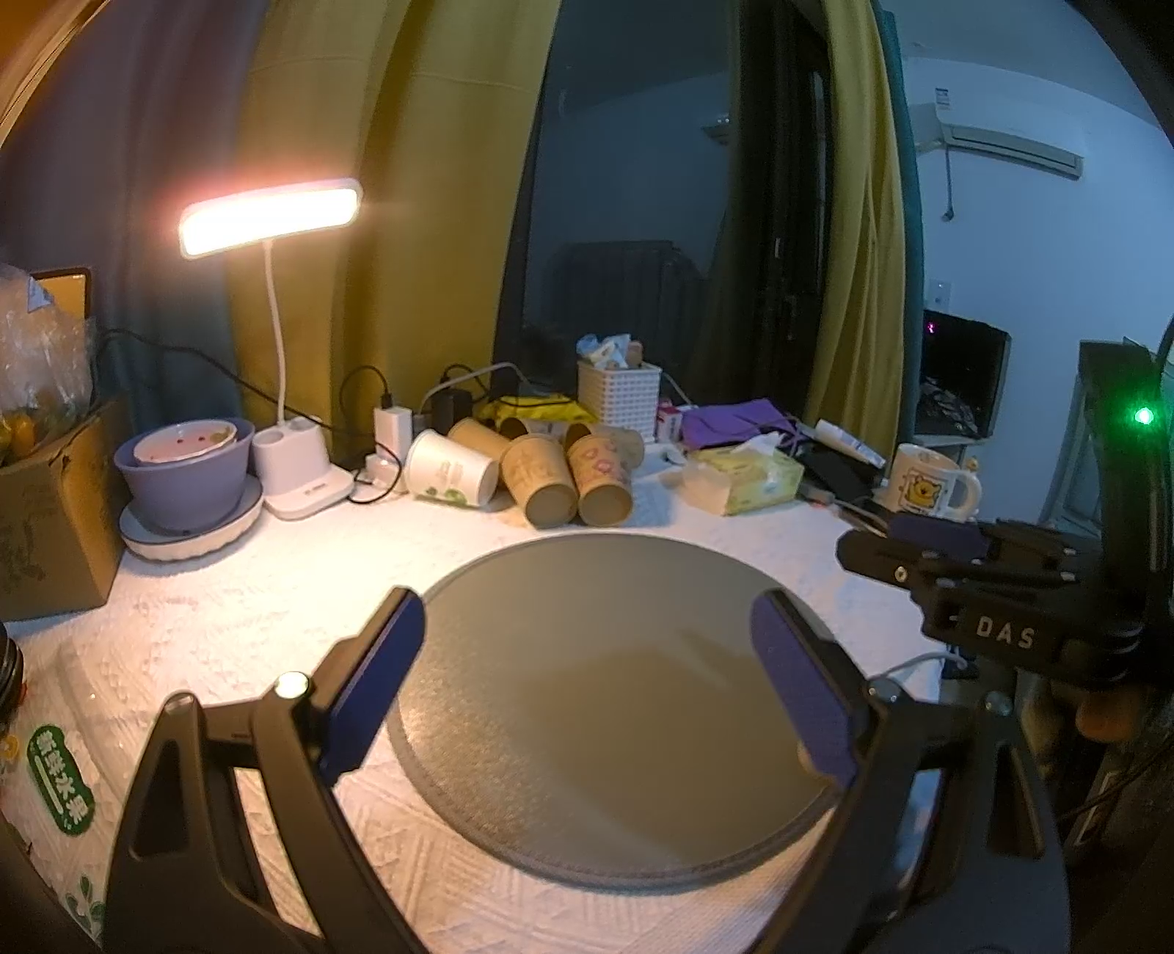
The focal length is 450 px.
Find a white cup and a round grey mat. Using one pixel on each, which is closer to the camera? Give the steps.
White cup: pixel (450, 469), depth ≈ 43.5 cm
Round grey mat: pixel (617, 704), depth ≈ 23.5 cm
Comparison: 23.5 < 43.5
Answer: round grey mat
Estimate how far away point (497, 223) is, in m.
0.493
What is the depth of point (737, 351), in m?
1.211
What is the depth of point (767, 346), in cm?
112.1
